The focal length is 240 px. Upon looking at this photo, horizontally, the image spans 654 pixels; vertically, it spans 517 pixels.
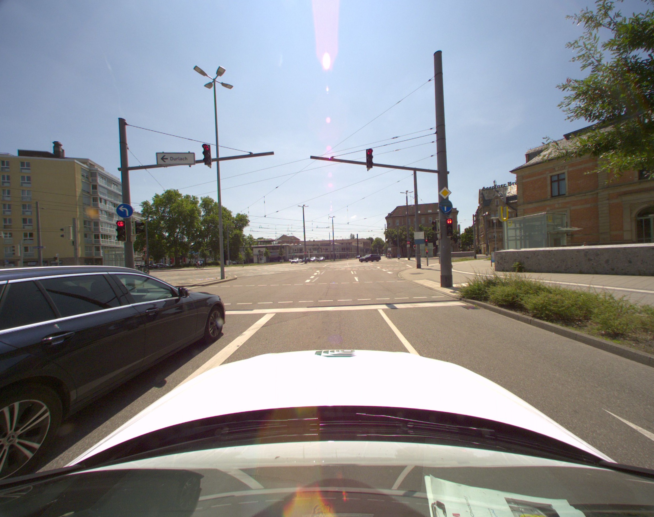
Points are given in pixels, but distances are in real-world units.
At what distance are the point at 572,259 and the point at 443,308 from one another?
11085mm

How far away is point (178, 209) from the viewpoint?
58.4 m

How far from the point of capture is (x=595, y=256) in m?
12.0

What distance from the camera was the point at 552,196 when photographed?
89.1ft

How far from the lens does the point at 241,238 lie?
76303 mm

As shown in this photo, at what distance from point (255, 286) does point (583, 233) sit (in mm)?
32248

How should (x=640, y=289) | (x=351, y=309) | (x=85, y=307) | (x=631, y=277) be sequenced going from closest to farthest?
1. (x=85, y=307)
2. (x=351, y=309)
3. (x=640, y=289)
4. (x=631, y=277)

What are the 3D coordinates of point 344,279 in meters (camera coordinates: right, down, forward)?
(0.86, 1.52, 16.99)

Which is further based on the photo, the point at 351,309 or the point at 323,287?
the point at 323,287

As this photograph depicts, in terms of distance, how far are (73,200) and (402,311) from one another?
229 ft

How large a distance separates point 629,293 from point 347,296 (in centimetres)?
852

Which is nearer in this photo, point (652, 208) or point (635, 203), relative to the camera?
point (635, 203)

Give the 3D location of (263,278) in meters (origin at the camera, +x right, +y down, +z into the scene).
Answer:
(-5.27, 1.63, 18.95)

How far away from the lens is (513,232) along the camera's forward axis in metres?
22.7

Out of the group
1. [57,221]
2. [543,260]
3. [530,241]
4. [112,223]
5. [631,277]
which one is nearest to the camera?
[631,277]

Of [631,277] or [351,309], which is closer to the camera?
[351,309]

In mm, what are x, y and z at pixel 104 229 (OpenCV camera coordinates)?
(-52216, -6214, 56202)

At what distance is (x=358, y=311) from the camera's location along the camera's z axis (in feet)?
22.6

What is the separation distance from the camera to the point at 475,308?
6.95m

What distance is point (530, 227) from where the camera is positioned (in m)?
21.4

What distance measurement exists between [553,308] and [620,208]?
2792 cm

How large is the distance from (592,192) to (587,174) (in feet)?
91.8

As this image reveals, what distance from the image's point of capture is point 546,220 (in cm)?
2026
